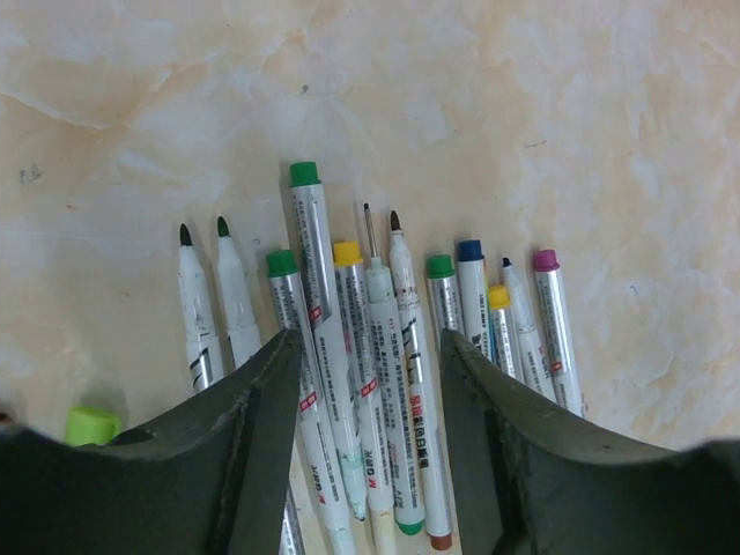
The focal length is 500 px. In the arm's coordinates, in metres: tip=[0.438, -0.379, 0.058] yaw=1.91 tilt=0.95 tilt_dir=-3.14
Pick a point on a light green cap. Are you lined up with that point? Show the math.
Light green cap: at (90, 422)
Going straight down, the gripper lands at: (338, 333)
Gap right in the image ≈ -0.075 m
Gap up in the image ≈ -0.023 m
Image right, in the arm's axes = (cos(yaw), sin(yaw)) = (cos(1.91), sin(1.91)) = (-0.333, 0.943)
Image up, in the arm's axes = (-sin(yaw), cos(yaw)) = (-0.943, -0.333)
Move = gap right × image right + gap up × image up = -0.075 × (-0.333, 0.943) + (-0.023) × (-0.943, -0.333) = (0.047, -0.063) m
New position = tip + move = (0.438, -0.379) + (0.047, -0.063) = (0.485, -0.442) m
Distance to move = √(0.047² + (-0.063)²) = 0.079 m
Lined up (within 0.02 m)? 0.079 ≥ 0.02, so no
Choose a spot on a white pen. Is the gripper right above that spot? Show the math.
White pen: at (204, 349)
Going straight down, the gripper lands at: (338, 333)
Gap right in the image ≈ -0.044 m
Gap up in the image ≈ -0.004 m
Image right, in the arm's axes = (cos(yaw), sin(yaw)) = (cos(1.91), sin(1.91)) = (-0.333, 0.943)
Image up, in the arm's axes = (-sin(yaw), cos(yaw)) = (-0.943, -0.333)
Move = gap right × image right + gap up × image up = -0.044 × (-0.333, 0.943) + (-0.004) × (-0.943, -0.333) = (0.018, -0.040) m
New position = tip + move = (0.438, -0.379) + (0.018, -0.040) = (0.456, -0.419) m
Distance to move = √(0.018² + (-0.040)²) = 0.044 m
Lined up (within 0.02 m)? 0.044 ≥ 0.02, so no
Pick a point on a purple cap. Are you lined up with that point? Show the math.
Purple cap: at (544, 259)
Going straight down, the gripper lands at: (338, 333)
Gap right in the image ≈ 0.094 m
Gap up in the image ≈ 0.027 m
Image right, in the arm's axes = (cos(yaw), sin(yaw)) = (cos(1.91), sin(1.91)) = (-0.333, 0.943)
Image up, in the arm's axes = (-sin(yaw), cos(yaw)) = (-0.943, -0.333)
Move = gap right × image right + gap up × image up = 0.094 × (-0.333, 0.943) + 0.027 × (-0.943, -0.333) = (-0.057, 0.080) m
New position = tip + move = (0.438, -0.379) + (-0.057, 0.080) = (0.381, -0.299) m
Distance to move = √((-0.057)² + 0.080²) = 0.098 m
Lined up (within 0.02 m)? 0.098 ≥ 0.02, so no
